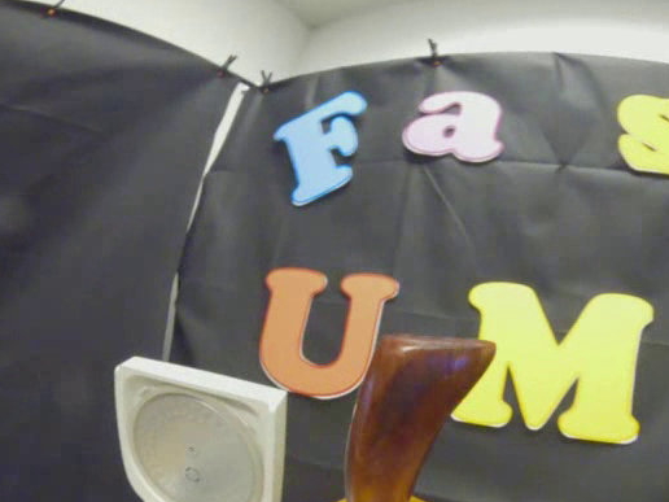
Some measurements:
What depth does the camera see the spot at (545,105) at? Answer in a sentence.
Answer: The spot at (545,105) is at a depth of 85.3 centimetres.
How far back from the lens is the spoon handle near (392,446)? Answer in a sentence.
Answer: The photo places the spoon handle near (392,446) at a depth of 9.0 centimetres.
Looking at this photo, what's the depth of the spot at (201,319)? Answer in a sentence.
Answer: Seen from the camera, the spot at (201,319) lies at a depth of 96.5 centimetres.
